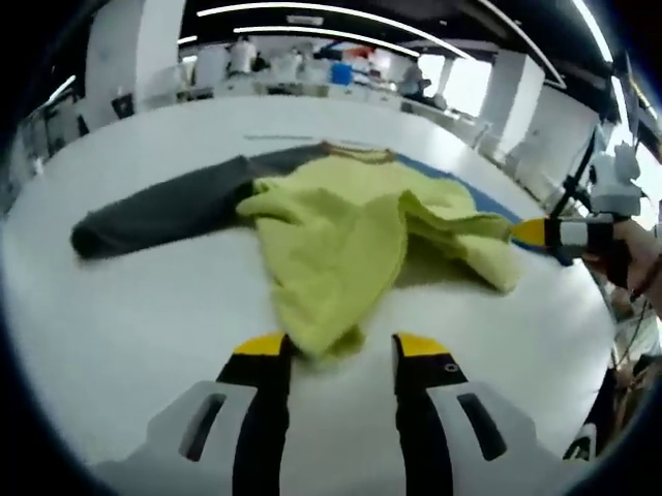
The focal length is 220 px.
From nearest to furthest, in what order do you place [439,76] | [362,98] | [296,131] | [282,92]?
[296,131] < [362,98] < [282,92] < [439,76]

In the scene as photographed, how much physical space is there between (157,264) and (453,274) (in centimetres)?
26.0

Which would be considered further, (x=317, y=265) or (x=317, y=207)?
(x=317, y=207)

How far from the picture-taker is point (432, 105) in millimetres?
2181

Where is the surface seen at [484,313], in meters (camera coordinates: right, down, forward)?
(0.128, 0.062, 0.155)

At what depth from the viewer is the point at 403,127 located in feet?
2.012

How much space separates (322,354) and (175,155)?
0.368m

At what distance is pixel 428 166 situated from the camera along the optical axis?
1.231ft

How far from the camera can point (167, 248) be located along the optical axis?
0.481 feet

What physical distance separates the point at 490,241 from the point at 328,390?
195 millimetres

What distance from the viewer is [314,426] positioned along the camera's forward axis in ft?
0.280

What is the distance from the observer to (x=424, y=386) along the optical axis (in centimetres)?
6.6

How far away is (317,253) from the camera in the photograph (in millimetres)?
157

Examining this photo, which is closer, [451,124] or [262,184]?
[262,184]

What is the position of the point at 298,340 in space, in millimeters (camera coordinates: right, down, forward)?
(-22, 54, 113)

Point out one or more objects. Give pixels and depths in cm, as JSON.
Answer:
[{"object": "grey sleeve", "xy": [155, 212], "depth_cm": 16.6}]

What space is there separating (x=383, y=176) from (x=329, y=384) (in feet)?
0.877

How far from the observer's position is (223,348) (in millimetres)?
107
